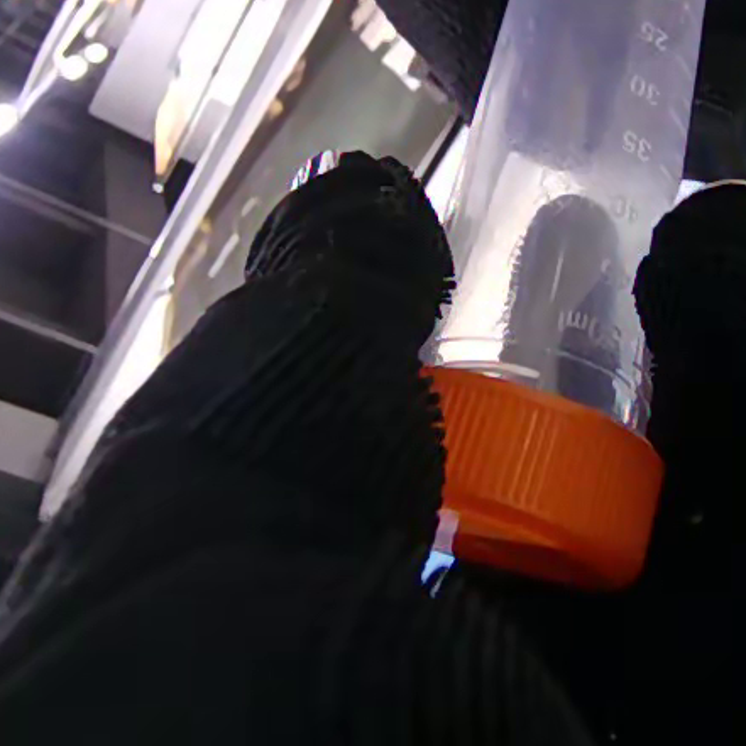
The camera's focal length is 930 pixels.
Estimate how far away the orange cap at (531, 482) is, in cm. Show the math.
True size: about 2.1 cm
Edges: (511, 570), (552, 394)
Size in pixels = sqrt((552 - 511)^2 + (570 - 394)^2) = 181 px
Distance from the camera = focal length * true size / size in pixels = 930 * 2.1 / 181 = 10.8 cm
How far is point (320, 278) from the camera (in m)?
0.085
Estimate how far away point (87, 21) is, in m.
4.598
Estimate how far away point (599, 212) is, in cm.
12.4
